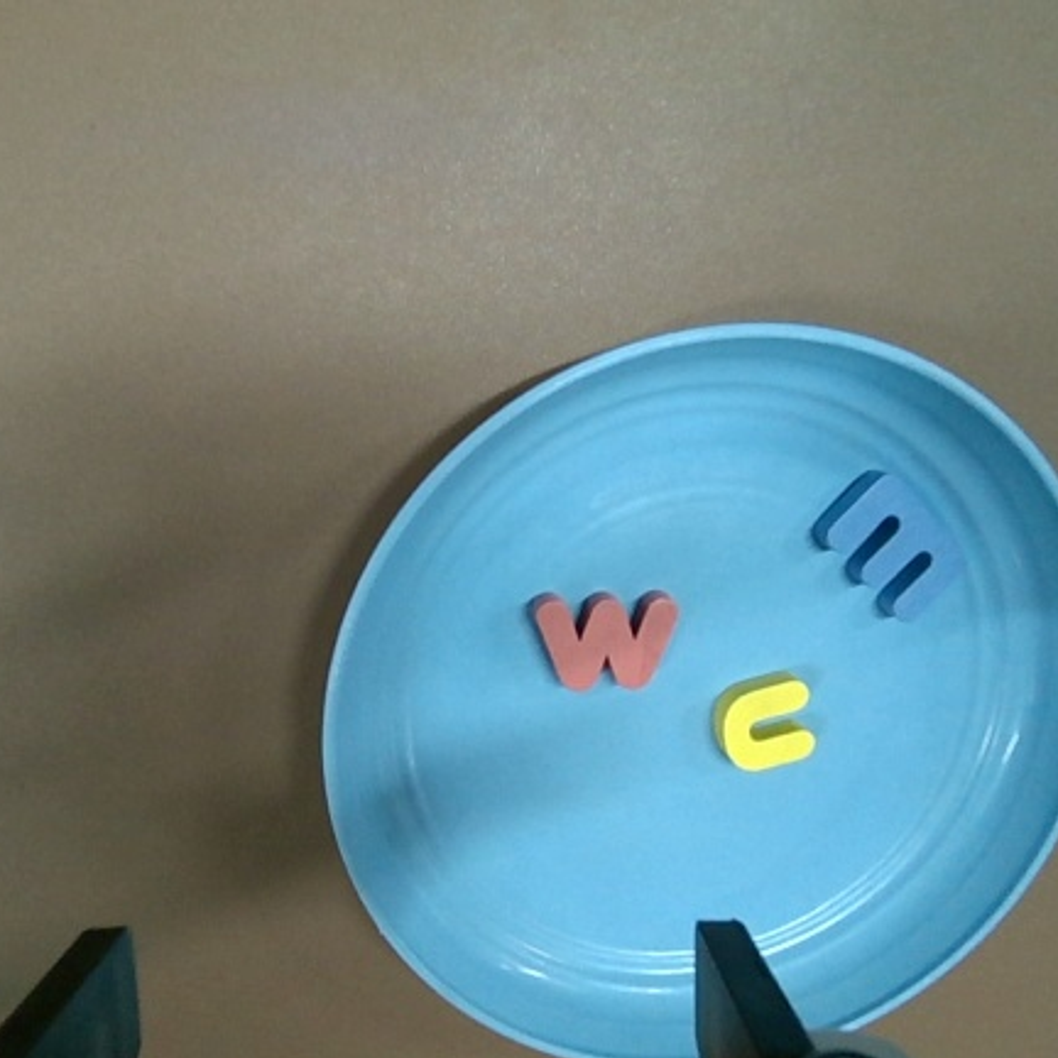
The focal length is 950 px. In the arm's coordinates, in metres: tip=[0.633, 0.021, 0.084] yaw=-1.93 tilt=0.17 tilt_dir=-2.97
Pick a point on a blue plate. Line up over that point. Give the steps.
Blue plate: pixel (500, 968)
Where the gripper would land: (407, 752)
Offset right in the image: about 0.023 m
Offset up in the image: about -0.062 m
Image right, in the arm's axes = (cos(yaw), sin(yaw)) = (cos(-1.93), sin(-1.93)) = (-0.352, -0.936)
Image up, in the arm's axes = (-sin(yaw), cos(yaw)) = (0.936, -0.352)
Move = offset right * image right + offset up * image up = 0.023 * (-0.352, -0.936) + (-0.062) * (0.936, -0.352) = (-0.066, 0.000) m
New position = tip + move = (0.633, 0.021) + (-0.066, 0.000) = (0.567, 0.021) m
Length of the move = sqrt((-0.066)^2 + 0.000^2) = 0.066 m
Lined up before the move (within 0.02 m)? 0.066 >= 0.02, so no
